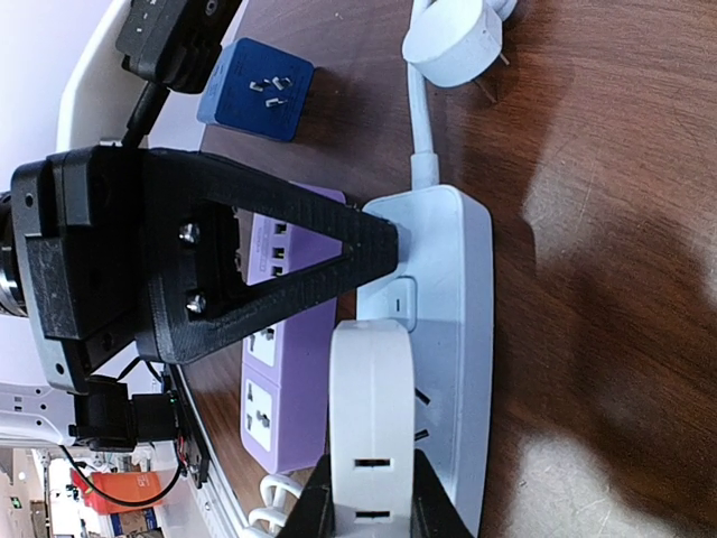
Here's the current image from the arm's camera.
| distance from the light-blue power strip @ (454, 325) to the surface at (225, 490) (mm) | 337 |
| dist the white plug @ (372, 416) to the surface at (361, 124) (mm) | 164 |
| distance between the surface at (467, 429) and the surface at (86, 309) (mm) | 112 |
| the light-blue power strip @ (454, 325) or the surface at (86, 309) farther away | light-blue power strip @ (454, 325) |
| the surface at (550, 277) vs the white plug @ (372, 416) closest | white plug @ (372, 416) |
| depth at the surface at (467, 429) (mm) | 103 |
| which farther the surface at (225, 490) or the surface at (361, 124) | surface at (225, 490) |
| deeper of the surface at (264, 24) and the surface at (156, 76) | surface at (264, 24) |
